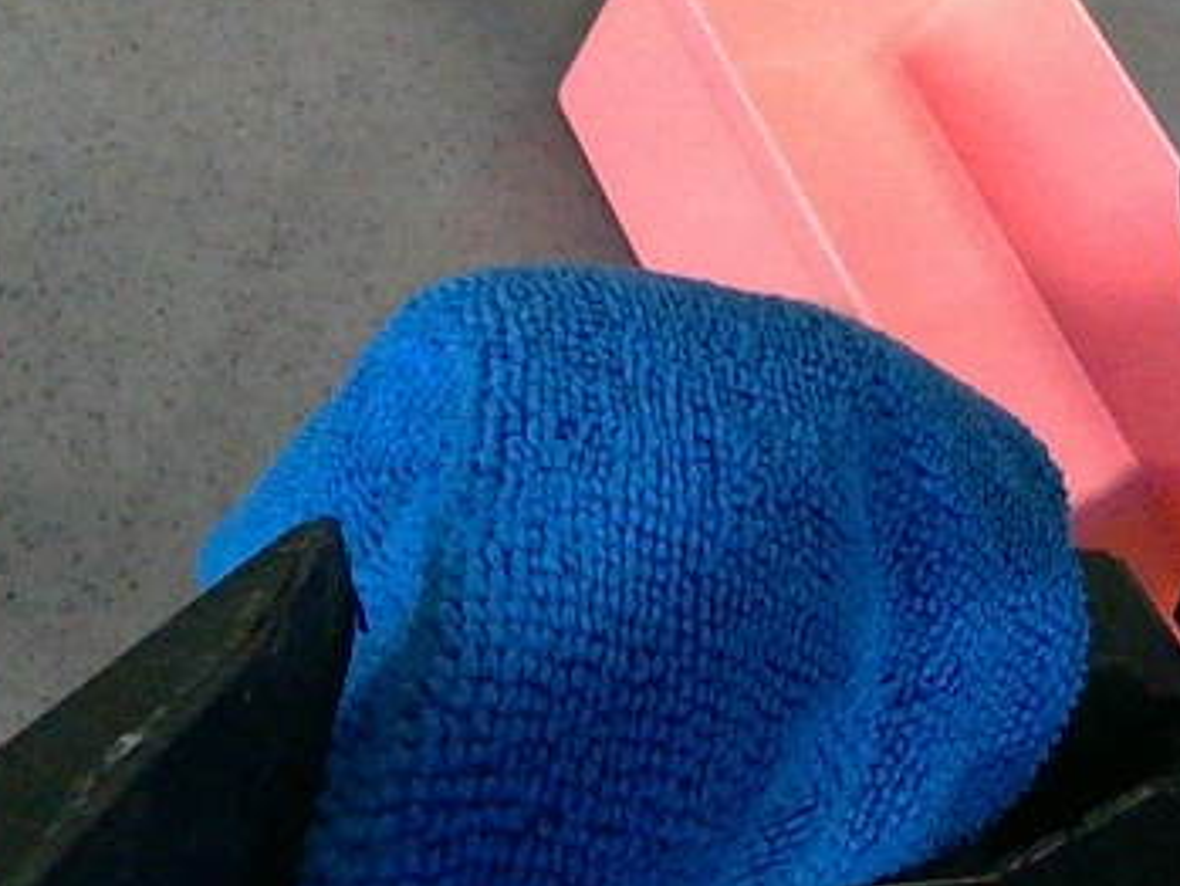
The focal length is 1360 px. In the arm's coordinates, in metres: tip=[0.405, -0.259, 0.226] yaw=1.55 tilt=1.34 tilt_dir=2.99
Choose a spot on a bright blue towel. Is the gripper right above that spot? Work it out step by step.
Bright blue towel: pixel (715, 573)
Going straight down, the gripper lands at: (806, 647)
Error right in the picture ≈ -0.010 m
Error up in the picture ≈ 0.002 m
Picture right, in the arm's axes = (cos(yaw), sin(yaw)) = (cos(1.55), sin(1.55)) = (0.021, 1.000)
Picture up, in the arm's axes = (-sin(yaw), cos(yaw)) = (-1.000, 0.021)
Move = error right · picture right + error up · picture up = -0.010 · (0.021, 1.000) + 0.002 · (-1.000, 0.021) = (-0.002, -0.010) m
Target = tip + move = (0.405, -0.259) + (-0.002, -0.010) = (0.403, -0.269) m
Distance to move = √((-0.002)² + (-0.010)²) = 0.010 m
Lined up (within 0.02 m)? 0.010 < 0.02, so yes
